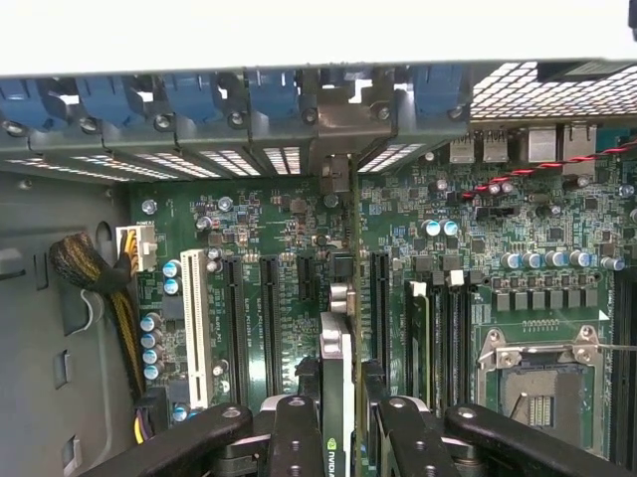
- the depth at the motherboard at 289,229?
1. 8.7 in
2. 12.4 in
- 1.
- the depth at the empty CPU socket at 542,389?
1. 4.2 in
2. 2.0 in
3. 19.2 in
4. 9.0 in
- 4.
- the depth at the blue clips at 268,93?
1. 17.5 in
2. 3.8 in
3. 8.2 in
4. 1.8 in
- 2.
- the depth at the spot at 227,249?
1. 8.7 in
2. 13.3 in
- 1.
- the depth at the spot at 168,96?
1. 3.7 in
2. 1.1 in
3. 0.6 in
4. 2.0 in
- 1.
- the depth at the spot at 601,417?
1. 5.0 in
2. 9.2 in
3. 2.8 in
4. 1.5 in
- 2.
